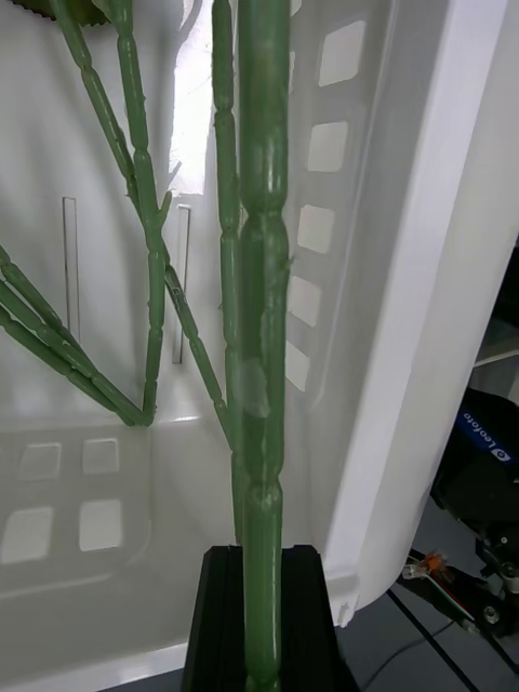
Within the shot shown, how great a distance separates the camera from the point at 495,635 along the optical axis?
356 mm

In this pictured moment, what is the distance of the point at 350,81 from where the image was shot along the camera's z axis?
121 mm

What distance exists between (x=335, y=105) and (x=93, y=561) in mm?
171

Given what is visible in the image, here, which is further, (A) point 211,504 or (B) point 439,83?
(A) point 211,504

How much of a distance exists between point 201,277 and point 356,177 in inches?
3.75

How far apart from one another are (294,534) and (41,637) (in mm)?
88

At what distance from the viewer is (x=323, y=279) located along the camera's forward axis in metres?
0.139

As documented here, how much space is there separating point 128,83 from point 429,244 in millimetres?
124

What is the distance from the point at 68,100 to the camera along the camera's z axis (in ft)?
0.513

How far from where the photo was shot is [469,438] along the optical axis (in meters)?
0.390

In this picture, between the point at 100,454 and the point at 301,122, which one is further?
the point at 100,454

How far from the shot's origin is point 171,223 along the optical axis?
0.185 metres

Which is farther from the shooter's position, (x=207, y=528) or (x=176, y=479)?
(x=176, y=479)

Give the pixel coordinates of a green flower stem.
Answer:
(263, 271)

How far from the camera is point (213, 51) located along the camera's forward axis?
16.0 centimetres

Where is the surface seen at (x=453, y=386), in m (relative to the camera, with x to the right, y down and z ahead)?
(0.142, 0.028, 0.302)

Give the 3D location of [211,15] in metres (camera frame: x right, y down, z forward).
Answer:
(-0.016, -0.127, 0.161)

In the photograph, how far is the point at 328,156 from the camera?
0.435 feet
